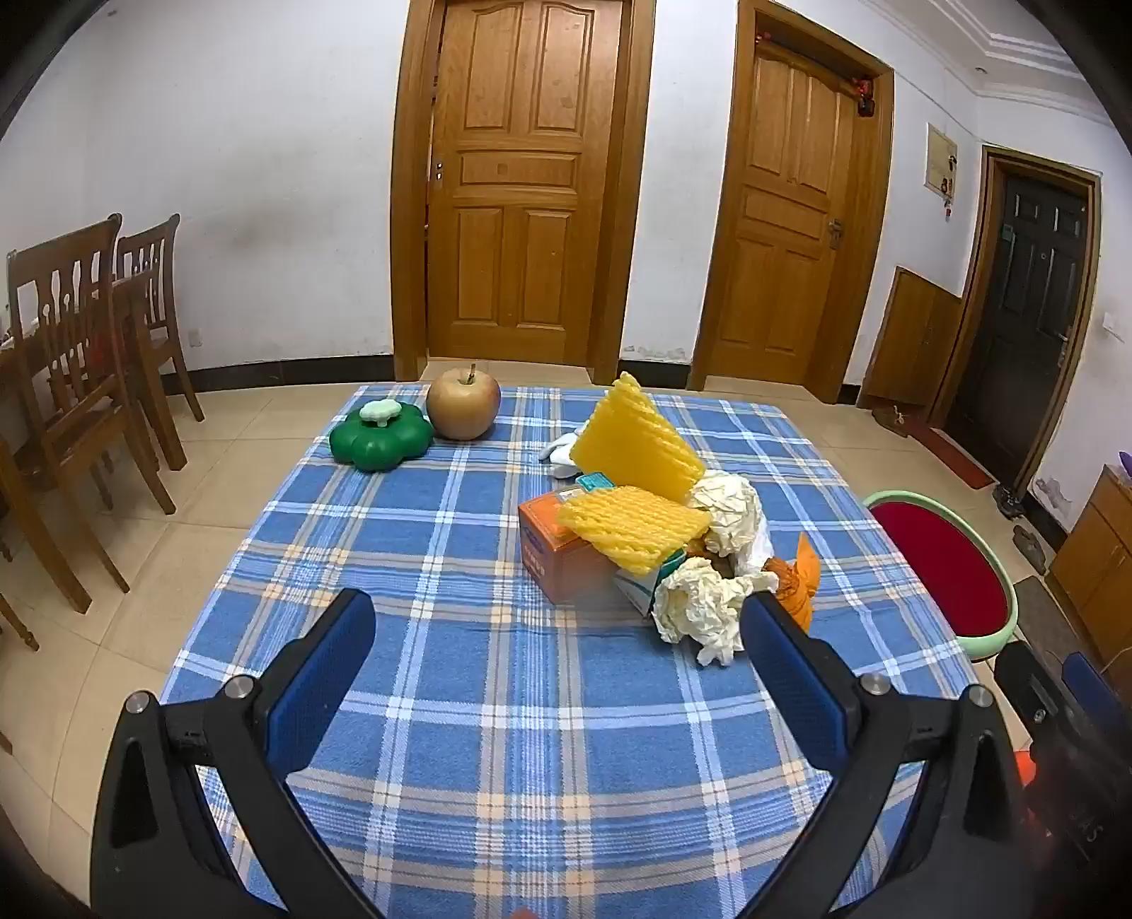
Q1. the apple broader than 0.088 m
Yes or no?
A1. no

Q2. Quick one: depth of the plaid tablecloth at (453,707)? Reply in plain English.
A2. From where the picture was taken, the plaid tablecloth is about 0.187 m away.

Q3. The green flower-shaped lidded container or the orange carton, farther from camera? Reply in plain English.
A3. Ranking the green flower-shaped lidded container and the orange carton by depth, the farther comes out as the green flower-shaped lidded container.

